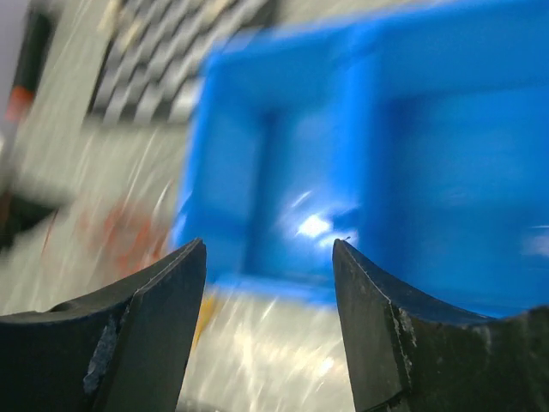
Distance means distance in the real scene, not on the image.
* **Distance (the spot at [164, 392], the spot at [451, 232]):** 0.281 meters
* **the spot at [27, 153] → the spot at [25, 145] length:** 0.020 meters
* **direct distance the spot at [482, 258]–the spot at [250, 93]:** 0.286 meters
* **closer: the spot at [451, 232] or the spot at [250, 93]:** The spot at [451, 232]
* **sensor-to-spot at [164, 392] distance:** 0.096 meters
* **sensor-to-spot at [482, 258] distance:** 0.289 meters
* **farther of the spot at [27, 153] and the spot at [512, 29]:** The spot at [27, 153]
